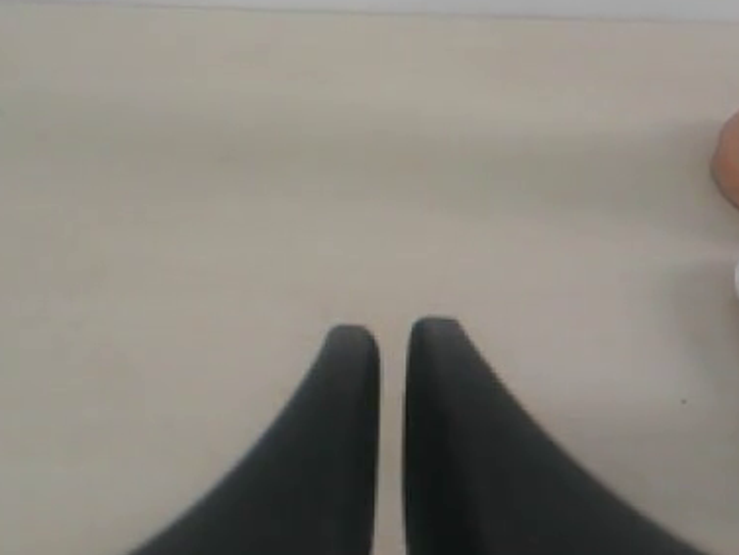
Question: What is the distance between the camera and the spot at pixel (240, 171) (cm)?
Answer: About 50.4 cm.

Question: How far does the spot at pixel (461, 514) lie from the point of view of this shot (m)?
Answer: About 0.076 m.

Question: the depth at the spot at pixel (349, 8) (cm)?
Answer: About 66.8 cm.

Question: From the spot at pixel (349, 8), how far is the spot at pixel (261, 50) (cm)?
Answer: About 8.4 cm.

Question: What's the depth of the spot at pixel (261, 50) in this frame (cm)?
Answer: About 62.1 cm.

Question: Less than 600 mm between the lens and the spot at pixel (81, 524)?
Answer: Yes.

